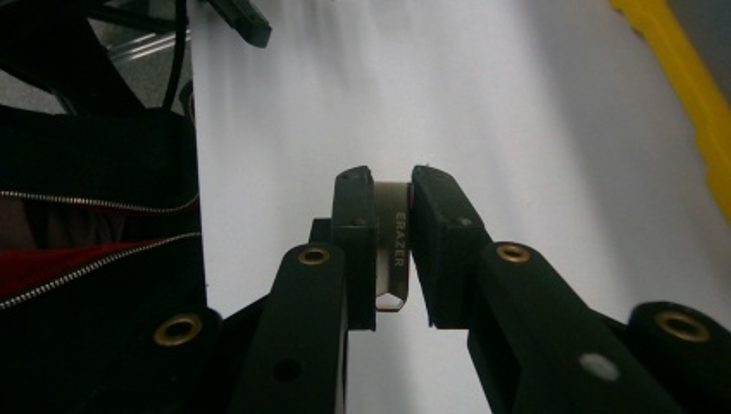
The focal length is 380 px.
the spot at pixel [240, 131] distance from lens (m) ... 0.32
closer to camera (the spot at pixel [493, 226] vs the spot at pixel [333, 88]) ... spot at pixel [493, 226]
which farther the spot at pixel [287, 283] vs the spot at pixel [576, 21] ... spot at pixel [576, 21]
